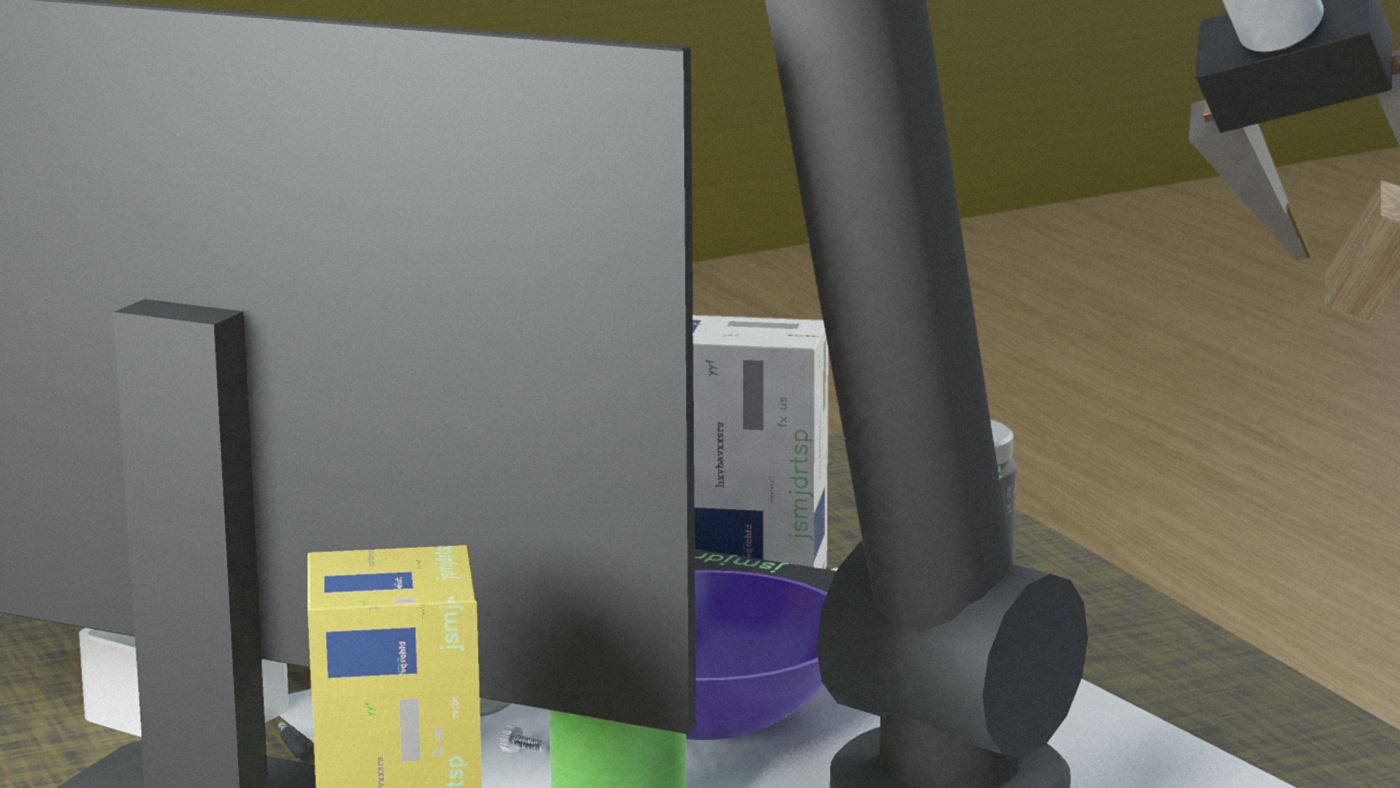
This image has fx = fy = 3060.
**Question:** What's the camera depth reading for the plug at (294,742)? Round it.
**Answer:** 1.6m.

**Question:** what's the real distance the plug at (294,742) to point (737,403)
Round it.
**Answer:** 0.4m.

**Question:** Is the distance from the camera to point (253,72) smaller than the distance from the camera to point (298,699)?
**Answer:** Yes.

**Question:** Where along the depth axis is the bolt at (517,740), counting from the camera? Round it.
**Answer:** 1.6m.

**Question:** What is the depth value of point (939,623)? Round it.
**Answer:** 1.5m.

